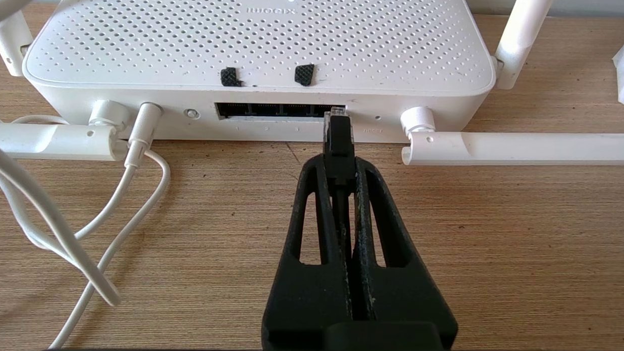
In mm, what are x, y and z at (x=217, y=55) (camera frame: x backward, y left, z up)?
(-135, 39, 49)

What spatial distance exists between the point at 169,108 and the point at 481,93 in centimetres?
13.0

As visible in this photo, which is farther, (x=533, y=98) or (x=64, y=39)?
(x=533, y=98)

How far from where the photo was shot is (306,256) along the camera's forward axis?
0.137 m

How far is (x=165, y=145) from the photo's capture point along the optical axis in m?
0.156

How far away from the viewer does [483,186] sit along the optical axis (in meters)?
0.150

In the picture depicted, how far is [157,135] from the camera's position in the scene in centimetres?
15.2

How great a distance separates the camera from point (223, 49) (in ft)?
0.449

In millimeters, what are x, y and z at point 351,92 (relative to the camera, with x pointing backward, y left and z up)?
(-131, -16, 33)

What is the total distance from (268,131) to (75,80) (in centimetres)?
7.9

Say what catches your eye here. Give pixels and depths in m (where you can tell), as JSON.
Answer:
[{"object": "router", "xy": [260, 51], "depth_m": 0.137}, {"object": "ethernet cable", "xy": [337, 138]}]

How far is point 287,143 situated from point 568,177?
0.135 metres

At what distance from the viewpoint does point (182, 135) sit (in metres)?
0.153

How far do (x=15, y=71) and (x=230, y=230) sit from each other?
129 millimetres

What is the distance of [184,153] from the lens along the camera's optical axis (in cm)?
15.4

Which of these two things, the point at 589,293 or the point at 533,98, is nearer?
the point at 589,293

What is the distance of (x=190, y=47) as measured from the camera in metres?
0.137
